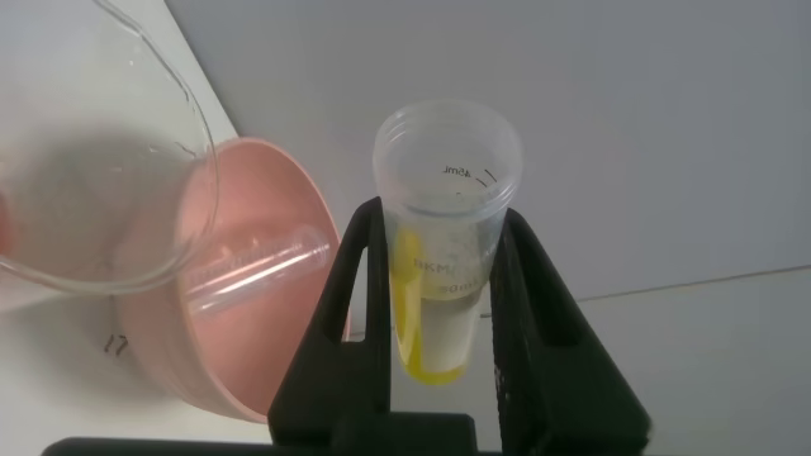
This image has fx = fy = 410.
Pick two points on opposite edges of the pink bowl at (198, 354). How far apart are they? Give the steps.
Physical span ≈ 13.9 cm
Opposite edges: (176, 394), (283, 152)
Span in pixels = sqrt((283 - 176)^2 + (394 - 152)^2) = 265 px
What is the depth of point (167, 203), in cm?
17.2
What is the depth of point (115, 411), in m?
0.189
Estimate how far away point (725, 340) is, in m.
0.381
